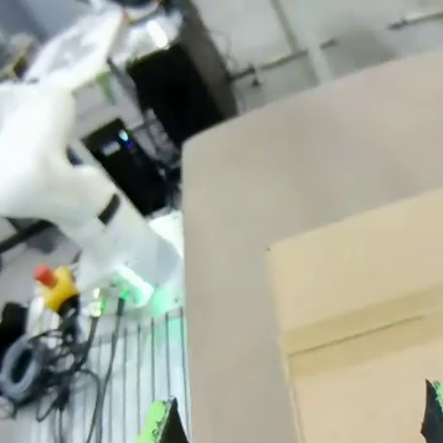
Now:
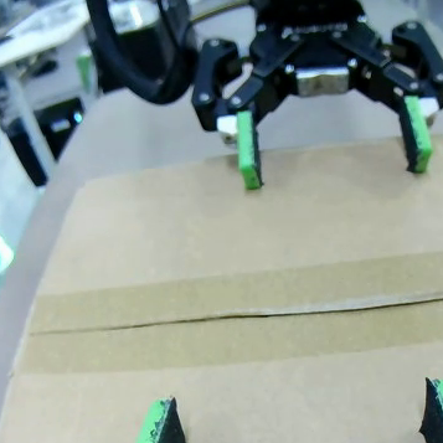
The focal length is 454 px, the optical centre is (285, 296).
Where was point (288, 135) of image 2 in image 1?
[369, 154]
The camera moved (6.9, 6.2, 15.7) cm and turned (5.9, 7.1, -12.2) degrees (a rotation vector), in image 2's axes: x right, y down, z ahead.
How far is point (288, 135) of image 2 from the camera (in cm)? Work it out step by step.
Same point in image 1: (369, 154)
Lens distortion: too large to triangulate
Estimated depth ≈ 46.8 cm
